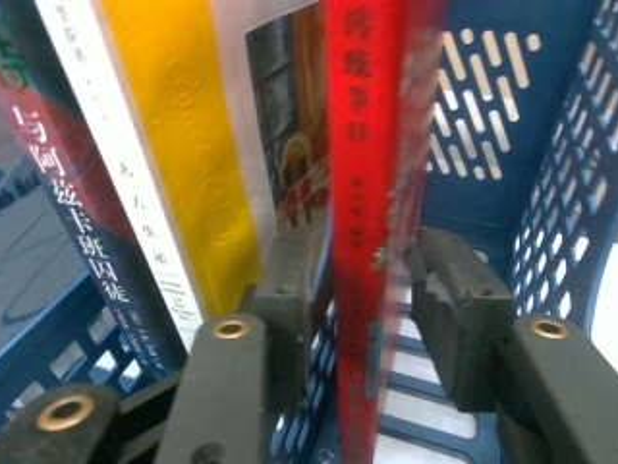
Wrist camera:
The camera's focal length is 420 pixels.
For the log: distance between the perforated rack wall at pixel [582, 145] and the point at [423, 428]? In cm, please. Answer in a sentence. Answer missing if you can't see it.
The direct distance between the perforated rack wall at pixel [582, 145] and the point at [423, 428] works out to 14.0 cm.
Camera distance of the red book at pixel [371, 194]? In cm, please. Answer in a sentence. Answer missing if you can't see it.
Along the camera's viewing axis, the red book at pixel [371, 194] is 6.7 cm out.
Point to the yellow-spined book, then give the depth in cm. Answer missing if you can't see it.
[178, 145], 12.0 cm
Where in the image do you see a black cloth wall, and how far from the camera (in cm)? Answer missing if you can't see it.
missing
